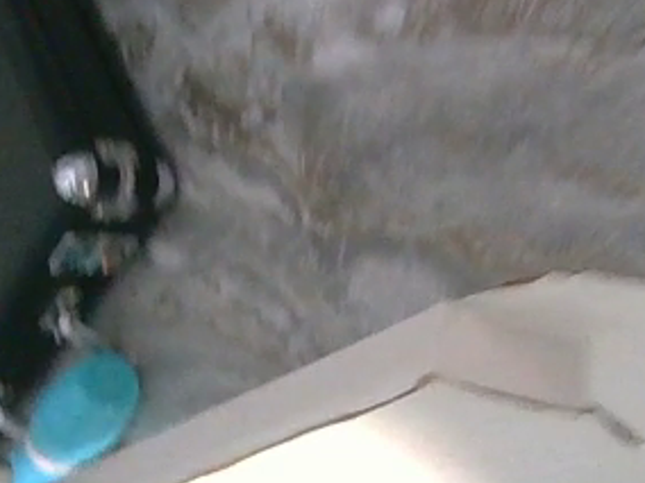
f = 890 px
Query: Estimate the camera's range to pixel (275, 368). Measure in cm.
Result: Around 41.8 cm.
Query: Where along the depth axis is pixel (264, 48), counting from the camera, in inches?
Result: Around 16.9 in.
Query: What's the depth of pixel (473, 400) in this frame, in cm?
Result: Around 19.5 cm.
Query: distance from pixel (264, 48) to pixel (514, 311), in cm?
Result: Around 26.9 cm.
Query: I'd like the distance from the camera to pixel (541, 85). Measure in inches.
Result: Around 12.6 in.
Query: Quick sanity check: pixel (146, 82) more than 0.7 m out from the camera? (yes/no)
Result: No.
